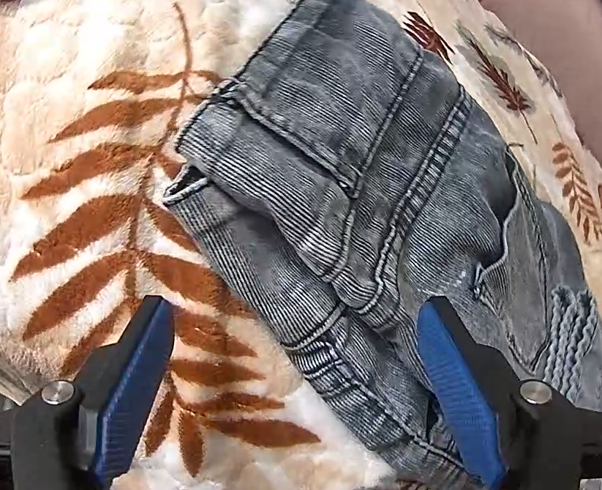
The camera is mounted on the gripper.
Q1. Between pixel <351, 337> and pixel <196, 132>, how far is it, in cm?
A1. Somewhere around 9.0 cm.

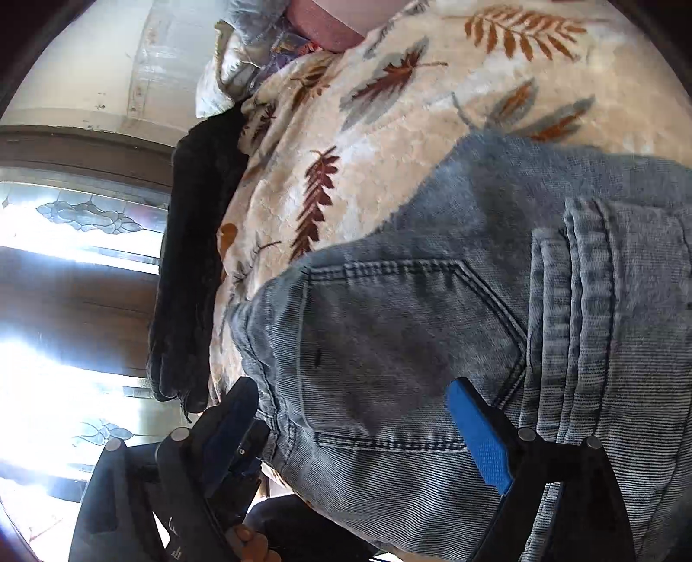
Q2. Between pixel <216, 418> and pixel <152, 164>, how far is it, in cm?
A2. Somewhere around 124.9 cm.

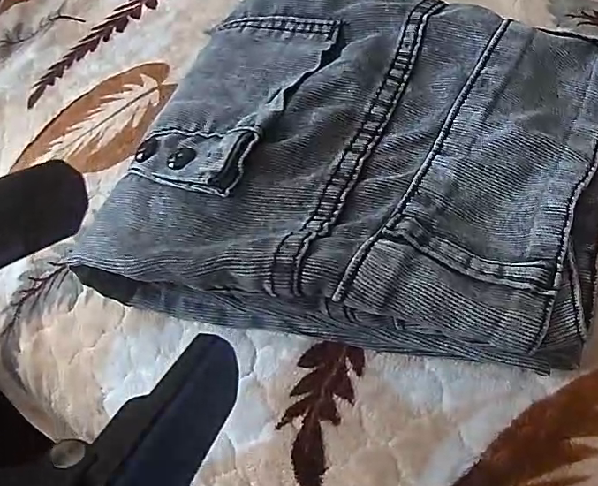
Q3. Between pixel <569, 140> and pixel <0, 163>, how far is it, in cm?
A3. Somewhere around 38.6 cm.

